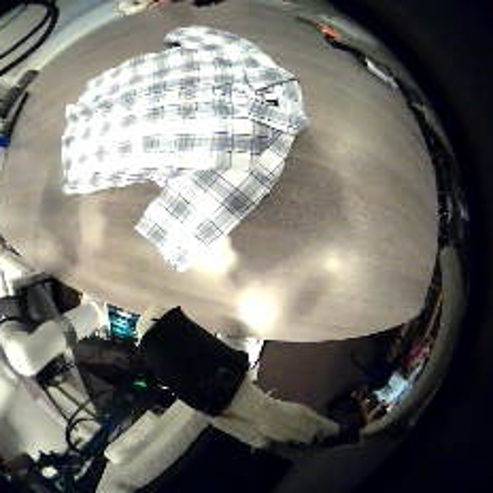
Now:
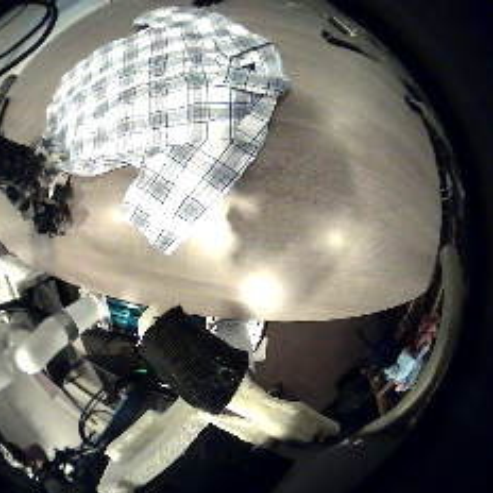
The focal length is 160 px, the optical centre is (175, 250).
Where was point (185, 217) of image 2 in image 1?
[202, 238]
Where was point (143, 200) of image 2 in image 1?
[163, 218]
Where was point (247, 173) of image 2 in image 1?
[262, 203]
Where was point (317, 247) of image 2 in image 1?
[318, 273]
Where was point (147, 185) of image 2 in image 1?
[168, 204]
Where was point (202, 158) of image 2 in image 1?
[223, 184]
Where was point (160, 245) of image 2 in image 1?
[175, 262]
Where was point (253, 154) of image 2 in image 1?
[269, 186]
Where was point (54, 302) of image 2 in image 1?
[50, 308]
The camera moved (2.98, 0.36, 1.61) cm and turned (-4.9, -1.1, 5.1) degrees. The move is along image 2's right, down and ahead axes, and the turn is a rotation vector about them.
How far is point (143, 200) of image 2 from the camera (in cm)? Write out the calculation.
Match in image 1: (163, 218)
Lens distortion: small
Without the rotation = (163, 218) rotated by (4.9, 1.1, -5.1) degrees = (162, 205)
Parallax in x = 162 - 143 = 19 px
Pixels from centre = 162 - 175 = -13 px
Depth = (focal length · move right - pixels from centre · move ahead) / parallax = (160 · 2.98 - (-13) · 1.61) / 19 = (476.8 - (-20.93)) / 19 = 497.73 / 19 = 26.2 cm
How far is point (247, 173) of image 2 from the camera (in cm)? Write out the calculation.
Match in image 1: (262, 203)
Lens distortion: too large to triangulate
Depth by eye ≈ 19.9 cm
